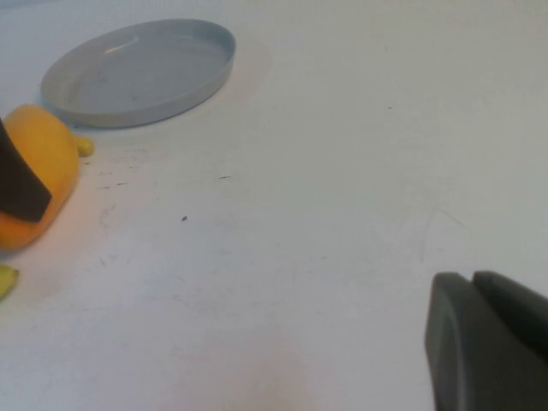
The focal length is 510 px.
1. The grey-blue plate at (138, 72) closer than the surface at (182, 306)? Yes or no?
No
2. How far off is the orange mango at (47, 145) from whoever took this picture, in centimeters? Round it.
34 centimeters
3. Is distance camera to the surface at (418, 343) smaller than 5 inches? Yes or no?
No
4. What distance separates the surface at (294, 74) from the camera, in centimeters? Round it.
47 centimeters
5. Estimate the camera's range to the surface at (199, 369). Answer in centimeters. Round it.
25 centimeters
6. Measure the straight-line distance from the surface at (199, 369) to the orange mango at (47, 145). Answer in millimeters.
186 millimeters
